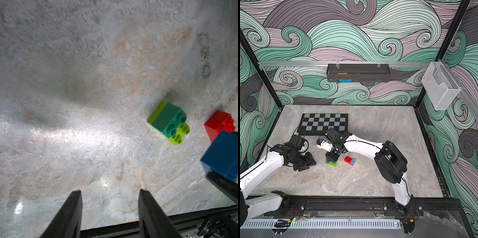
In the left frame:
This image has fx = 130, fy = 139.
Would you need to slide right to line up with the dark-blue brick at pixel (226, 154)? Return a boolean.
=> true
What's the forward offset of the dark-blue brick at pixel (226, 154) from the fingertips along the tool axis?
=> 3.3 centimeters
